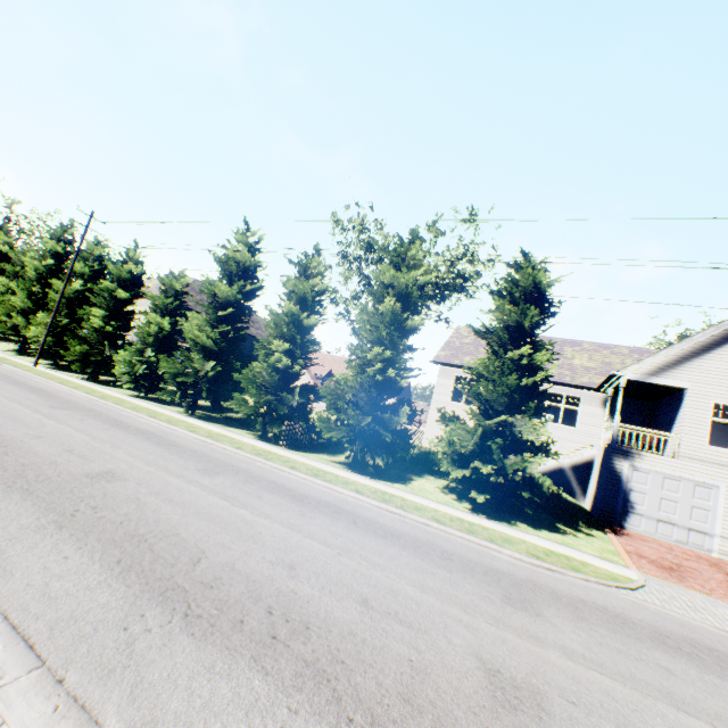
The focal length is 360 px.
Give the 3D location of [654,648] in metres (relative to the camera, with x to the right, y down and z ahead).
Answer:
(4.84, 4.75, 6.07)

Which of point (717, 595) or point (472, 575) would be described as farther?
point (717, 595)

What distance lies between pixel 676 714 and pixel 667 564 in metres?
10.6

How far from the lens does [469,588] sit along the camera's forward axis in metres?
6.64

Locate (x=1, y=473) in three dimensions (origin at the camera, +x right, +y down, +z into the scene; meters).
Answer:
(-6.37, 1.93, 6.40)

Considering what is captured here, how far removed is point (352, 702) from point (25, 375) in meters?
25.2

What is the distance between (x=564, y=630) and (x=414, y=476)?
10.5m

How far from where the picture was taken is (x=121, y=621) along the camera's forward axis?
362 cm

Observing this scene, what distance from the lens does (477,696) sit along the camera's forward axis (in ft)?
12.7

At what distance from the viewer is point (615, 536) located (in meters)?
14.6

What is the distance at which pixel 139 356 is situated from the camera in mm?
23141

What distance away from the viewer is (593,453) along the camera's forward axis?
1997 centimetres

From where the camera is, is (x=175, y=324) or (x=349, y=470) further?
(x=175, y=324)

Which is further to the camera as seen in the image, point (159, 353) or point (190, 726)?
point (159, 353)

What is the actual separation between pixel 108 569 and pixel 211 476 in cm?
536

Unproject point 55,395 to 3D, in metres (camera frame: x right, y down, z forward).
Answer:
(-13.75, 1.39, 16.20)

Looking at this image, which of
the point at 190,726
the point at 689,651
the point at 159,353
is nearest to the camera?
the point at 190,726

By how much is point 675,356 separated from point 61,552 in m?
21.9

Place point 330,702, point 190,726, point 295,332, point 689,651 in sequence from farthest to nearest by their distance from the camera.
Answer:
point 295,332 → point 689,651 → point 330,702 → point 190,726

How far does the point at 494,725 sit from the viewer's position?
354 centimetres

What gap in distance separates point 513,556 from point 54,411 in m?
15.5

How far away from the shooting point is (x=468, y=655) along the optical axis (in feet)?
15.0

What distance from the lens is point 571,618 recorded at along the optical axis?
21.3 ft
